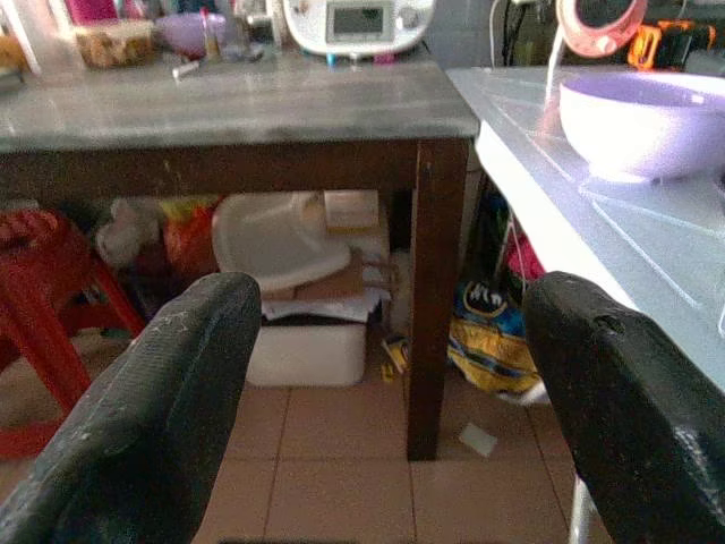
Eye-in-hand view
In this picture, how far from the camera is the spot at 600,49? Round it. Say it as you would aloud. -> seventy-four centimetres
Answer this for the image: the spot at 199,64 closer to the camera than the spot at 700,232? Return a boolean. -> false
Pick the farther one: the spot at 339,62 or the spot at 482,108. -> the spot at 339,62
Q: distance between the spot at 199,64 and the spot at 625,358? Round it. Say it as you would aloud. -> ninety-five centimetres
